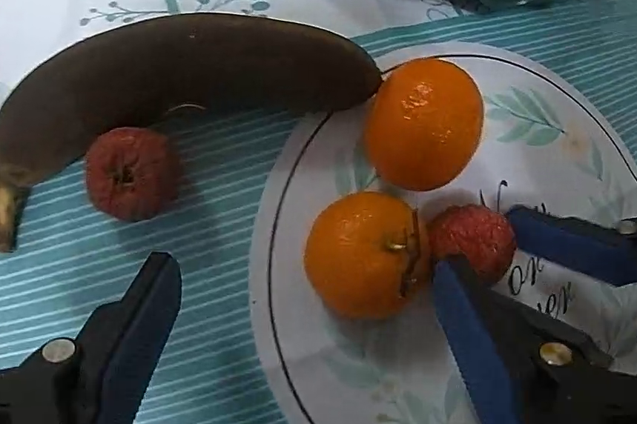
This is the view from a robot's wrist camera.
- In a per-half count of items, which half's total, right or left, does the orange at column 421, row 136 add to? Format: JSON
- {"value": "right"}
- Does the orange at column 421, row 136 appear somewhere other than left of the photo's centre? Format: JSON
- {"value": "yes"}
